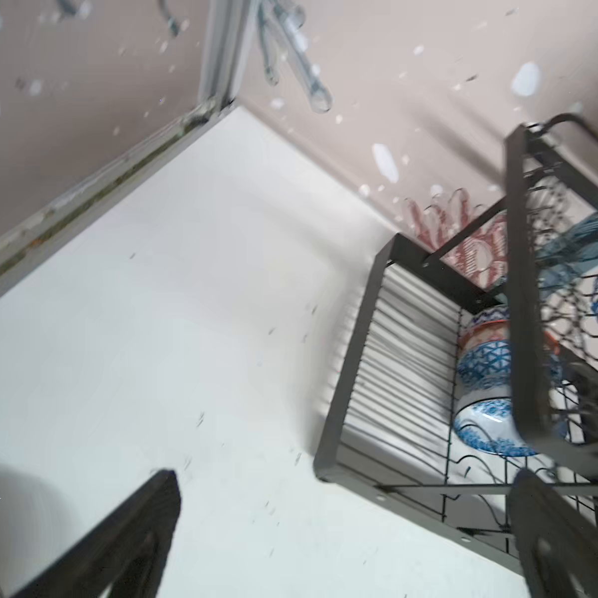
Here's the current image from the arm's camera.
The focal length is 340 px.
Prompt: Distance from the end of the fingers to the dish rack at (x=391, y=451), please. Answer in a sentence.
Response: The gap is 31.5 centimeters.

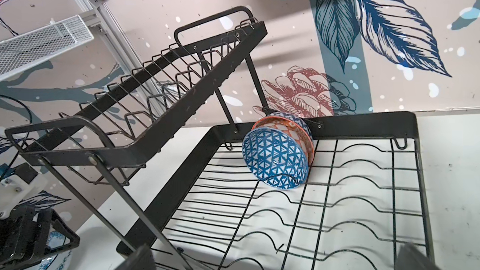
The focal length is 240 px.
Prompt: Distance from the end of the fingers to the blue geometric bowl at (x=273, y=154), please. Answer in a sentence.
Response: The gap is 30.4 centimeters.

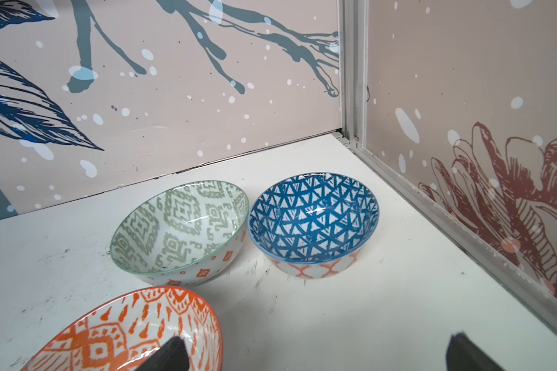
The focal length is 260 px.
Prompt: Distance from the end of the fingers to the bowl at (x=315, y=215), please. Answer in a sentence.
Response: The gap is 19.6 centimeters.

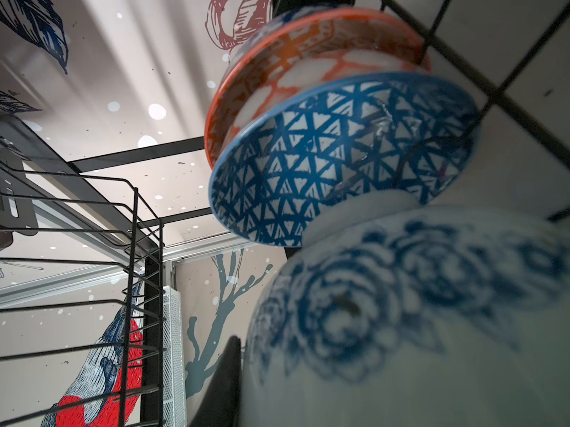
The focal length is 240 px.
Prompt: Distance from the end of the fingers to the blue geometric bowl at (x=367, y=134), please. Answer in a sentence.
Response: The gap is 12.2 centimeters.

